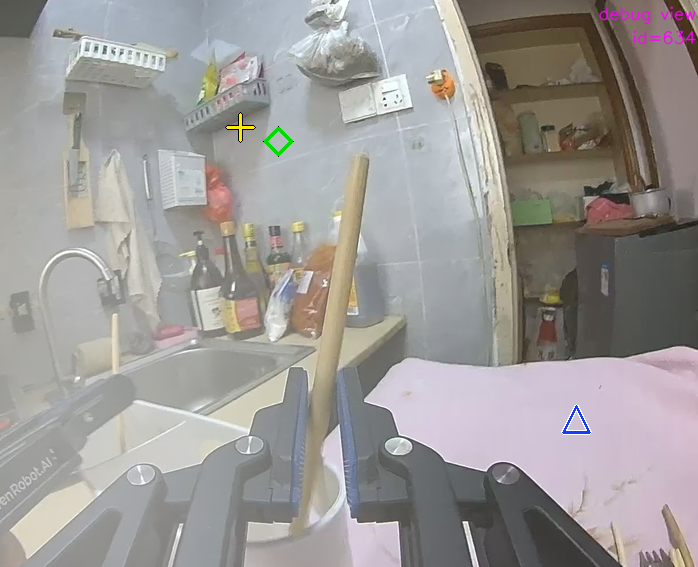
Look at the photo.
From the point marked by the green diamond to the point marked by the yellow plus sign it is 16.0 cm.
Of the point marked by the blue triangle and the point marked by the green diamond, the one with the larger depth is the point marked by the green diamond.
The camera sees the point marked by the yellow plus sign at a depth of 92.8 cm.
